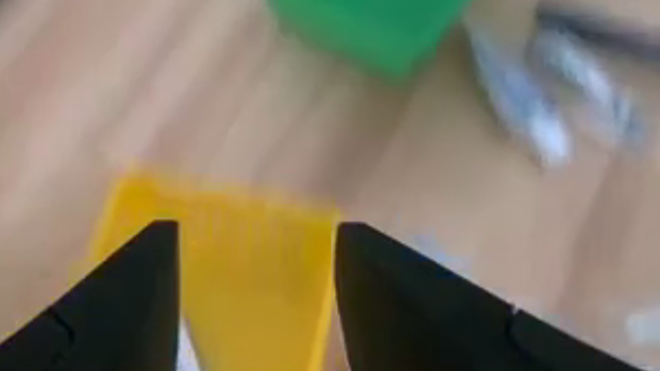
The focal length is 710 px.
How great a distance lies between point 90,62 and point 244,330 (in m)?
0.192

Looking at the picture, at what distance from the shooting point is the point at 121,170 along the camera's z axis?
1.302 ft

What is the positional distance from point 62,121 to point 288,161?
0.138 m

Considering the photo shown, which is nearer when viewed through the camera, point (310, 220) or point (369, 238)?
point (369, 238)

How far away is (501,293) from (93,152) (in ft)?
0.771

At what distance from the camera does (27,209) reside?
0.382 metres

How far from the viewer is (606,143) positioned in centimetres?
42.9

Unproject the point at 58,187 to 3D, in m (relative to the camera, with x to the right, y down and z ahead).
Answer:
(-0.156, 0.002, 0.389)

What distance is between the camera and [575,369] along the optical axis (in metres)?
0.068

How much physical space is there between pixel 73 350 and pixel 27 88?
0.391 metres

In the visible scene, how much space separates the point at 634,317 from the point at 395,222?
123mm

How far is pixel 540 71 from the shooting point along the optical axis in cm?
44.6

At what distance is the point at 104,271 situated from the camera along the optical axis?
0.086 m

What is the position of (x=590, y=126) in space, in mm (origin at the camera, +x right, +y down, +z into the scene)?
(144, -35, 433)

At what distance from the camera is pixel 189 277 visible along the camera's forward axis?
14.67 inches

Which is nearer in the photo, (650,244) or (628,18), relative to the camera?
(650,244)

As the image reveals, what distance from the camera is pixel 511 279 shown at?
393 millimetres

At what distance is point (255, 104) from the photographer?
422 mm

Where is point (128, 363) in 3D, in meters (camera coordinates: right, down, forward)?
(-0.020, 0.017, 0.067)

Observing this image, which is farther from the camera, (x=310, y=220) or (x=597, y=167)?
(x=597, y=167)

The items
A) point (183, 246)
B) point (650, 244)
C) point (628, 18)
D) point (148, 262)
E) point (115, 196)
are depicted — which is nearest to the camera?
point (148, 262)

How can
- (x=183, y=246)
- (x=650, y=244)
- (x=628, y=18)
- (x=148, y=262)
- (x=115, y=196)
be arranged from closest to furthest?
(x=148, y=262) → (x=115, y=196) → (x=183, y=246) → (x=650, y=244) → (x=628, y=18)

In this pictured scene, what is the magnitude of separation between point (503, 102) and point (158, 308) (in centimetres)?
37.6
